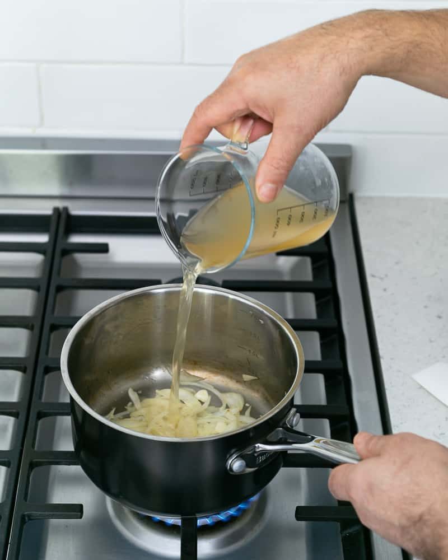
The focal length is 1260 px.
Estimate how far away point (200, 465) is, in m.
0.802
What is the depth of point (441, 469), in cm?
74.8
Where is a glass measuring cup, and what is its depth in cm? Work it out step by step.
Location: (234, 208)
Edge pixels: (157, 211), (339, 196)
Size in the image = √((339 - 157)² + (211 - 196)²) = 183 px
True size ≈ 12.8 cm
Depth = focal length × true size / size in the image = 1260 × 12.8 / 183 = 88.1 cm
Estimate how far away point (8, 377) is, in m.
0.982
